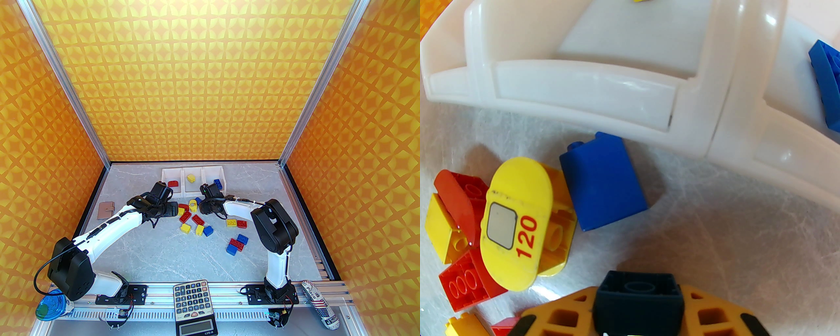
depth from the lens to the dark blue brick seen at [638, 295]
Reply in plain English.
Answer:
Its depth is about 7 centimeters.
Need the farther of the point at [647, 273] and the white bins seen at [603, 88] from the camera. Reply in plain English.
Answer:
The more distant is the point at [647, 273].
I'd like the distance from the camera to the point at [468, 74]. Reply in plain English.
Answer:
The camera is 9 centimeters from the point at [468, 74].
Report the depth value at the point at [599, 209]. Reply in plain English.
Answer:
10 centimeters.
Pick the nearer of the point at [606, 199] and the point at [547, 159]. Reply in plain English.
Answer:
That would be the point at [606, 199].
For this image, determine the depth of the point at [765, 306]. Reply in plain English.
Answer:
Roughly 9 centimeters from the viewpoint.
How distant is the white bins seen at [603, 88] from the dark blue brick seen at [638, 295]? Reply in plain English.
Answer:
7 centimeters or so.
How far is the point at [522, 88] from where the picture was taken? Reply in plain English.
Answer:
It's 9 centimeters away.
